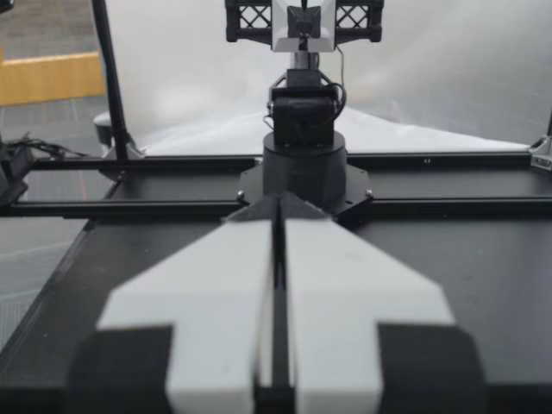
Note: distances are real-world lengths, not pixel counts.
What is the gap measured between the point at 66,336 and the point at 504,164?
76.7 cm

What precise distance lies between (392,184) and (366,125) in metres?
0.30

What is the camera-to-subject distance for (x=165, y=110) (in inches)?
44.47

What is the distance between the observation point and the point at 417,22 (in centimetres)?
110.0

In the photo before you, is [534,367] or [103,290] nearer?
[534,367]

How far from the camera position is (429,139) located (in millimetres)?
1108

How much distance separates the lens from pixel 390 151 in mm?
1047

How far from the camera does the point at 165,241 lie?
2.480 ft

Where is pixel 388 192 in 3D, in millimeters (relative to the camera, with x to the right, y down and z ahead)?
(184, -35, 881)

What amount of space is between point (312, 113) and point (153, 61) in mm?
535

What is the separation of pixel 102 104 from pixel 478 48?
95.45 inches

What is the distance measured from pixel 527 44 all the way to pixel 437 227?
1.611ft

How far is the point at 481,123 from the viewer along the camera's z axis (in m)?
1.13

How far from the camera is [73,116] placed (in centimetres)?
289.0

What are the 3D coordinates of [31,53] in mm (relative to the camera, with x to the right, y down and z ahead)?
(-1346, -902, 3051)

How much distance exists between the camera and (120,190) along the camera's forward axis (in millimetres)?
911

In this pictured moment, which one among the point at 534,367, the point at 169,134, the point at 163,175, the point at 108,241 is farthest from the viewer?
the point at 169,134

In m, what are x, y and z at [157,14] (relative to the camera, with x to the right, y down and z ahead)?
(-0.219, -0.380, 1.038)

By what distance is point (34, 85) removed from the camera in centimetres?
308.2

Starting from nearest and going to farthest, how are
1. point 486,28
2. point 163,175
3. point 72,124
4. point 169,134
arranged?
point 163,175, point 486,28, point 169,134, point 72,124

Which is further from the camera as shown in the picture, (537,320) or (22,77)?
(22,77)

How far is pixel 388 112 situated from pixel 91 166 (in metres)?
0.64

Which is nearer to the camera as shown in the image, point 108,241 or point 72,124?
point 108,241
